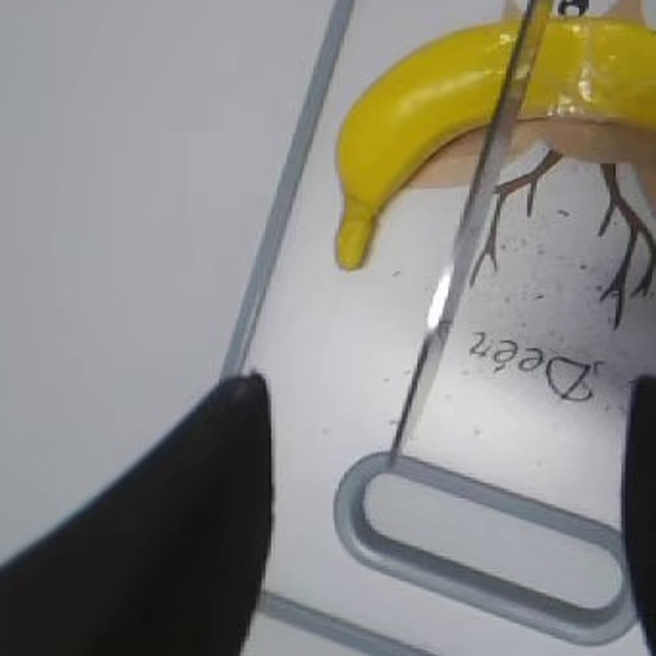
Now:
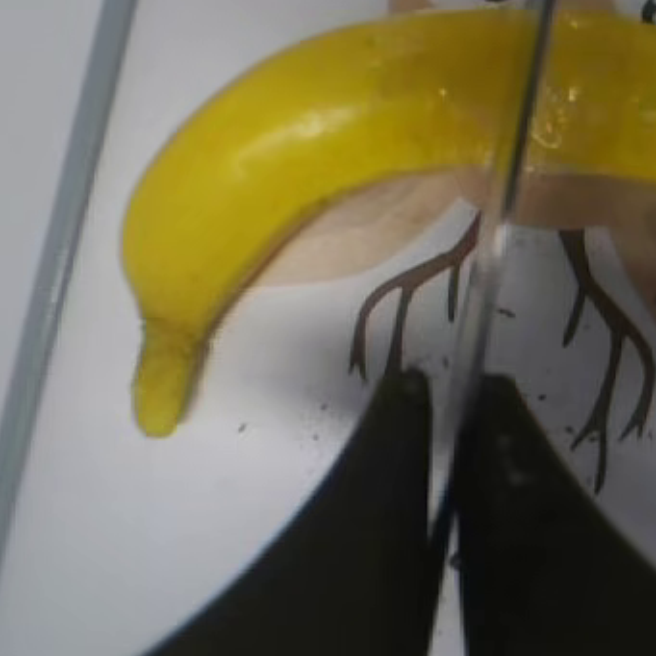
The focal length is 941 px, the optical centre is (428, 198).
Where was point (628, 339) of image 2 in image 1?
[640, 234]
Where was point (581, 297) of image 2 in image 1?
[612, 206]
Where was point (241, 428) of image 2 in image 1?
[395, 273]
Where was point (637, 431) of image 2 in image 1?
[643, 292]
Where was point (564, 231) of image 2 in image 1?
[603, 164]
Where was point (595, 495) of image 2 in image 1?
[613, 330]
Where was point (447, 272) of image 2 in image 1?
[527, 186]
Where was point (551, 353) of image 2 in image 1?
[591, 239]
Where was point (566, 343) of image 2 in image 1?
[601, 234]
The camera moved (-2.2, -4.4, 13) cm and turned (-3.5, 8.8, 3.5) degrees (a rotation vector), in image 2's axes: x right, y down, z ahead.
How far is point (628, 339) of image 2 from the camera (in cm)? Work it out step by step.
Same point in image 1: (640, 234)
Lens distortion: small
With the camera's turn undone = (640, 234) rotated by (3.5, -8.8, -3.5) degrees = (492, 168)
Parallax in y = 168 − 339 = -171 px
Pixels from centre = 168 − 198 = -30 px
Depth = (focal length × move down − pixels from centre × move ahead) / parallax = (941 × (-4.4) − (-30) × 13) / (-171) = (-4140.4 − (-390)) / (-171) = -3750.4 / (-171) = 21.9 cm
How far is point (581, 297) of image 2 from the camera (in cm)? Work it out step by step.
Same point in image 1: (612, 206)
Lens distortion: small
With the camera's turn undone = (612, 206) rotated by (3.5, -8.8, -3.5) degrees = (464, 142)
Parallax in y = 142 − 297 = -155 px
Pixels from centre = 142 − 198 = -56 px
Depth = (focal length × move down − pixels from centre × move ahead) / parallax = (941 × (-4.4) − (-56) × 13) / (-155) = (-4140.4 − (-728)) / (-155) = -3412.4 / (-155) = 22.0 cm
